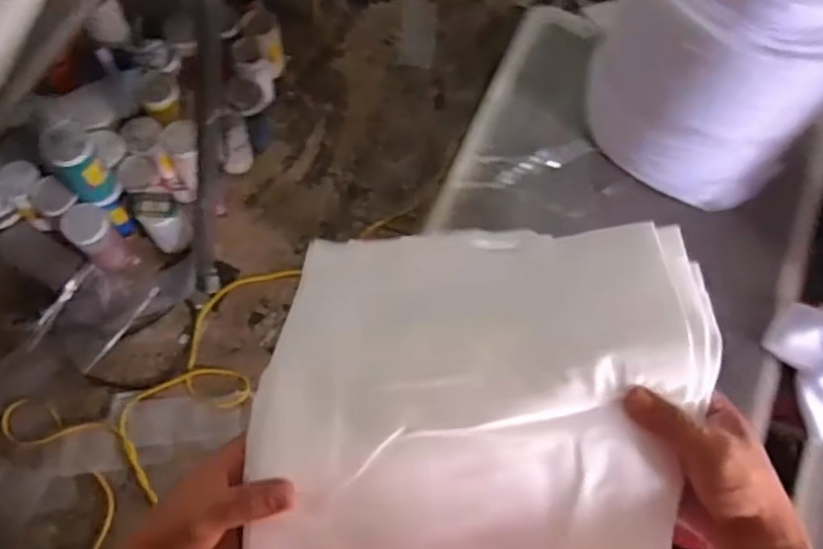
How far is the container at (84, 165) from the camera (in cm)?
134.4
